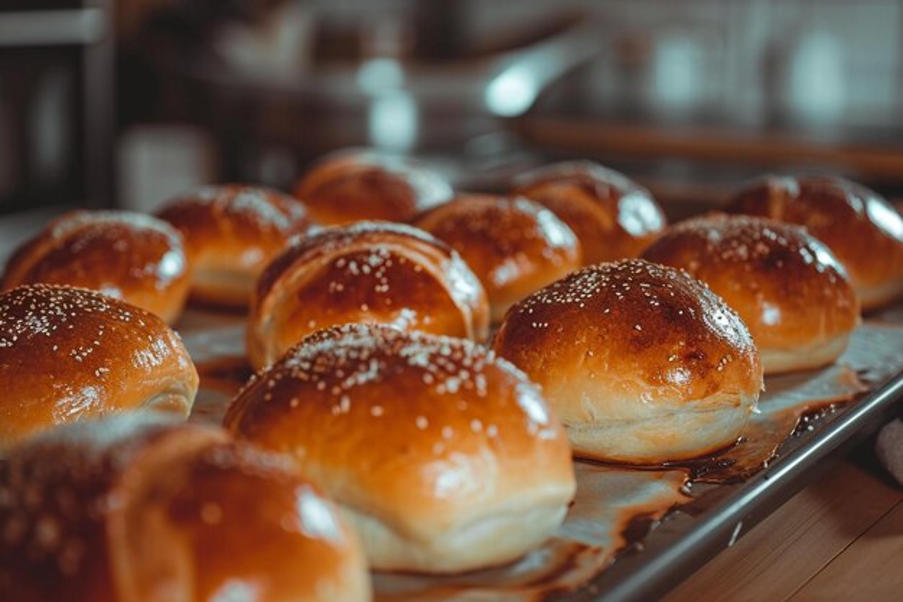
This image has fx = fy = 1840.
1. camera to the golden brown bun near 416,443 distance pls
1: 533 millimeters 2: 261 millimeters
1: 533 millimeters
2. What is the real-world size of the golden brown bun near 416,443 at its longest?
1: 169 millimeters 2: 98 millimeters 3: 57 millimeters 4: 292 millimeters
2: 98 millimeters
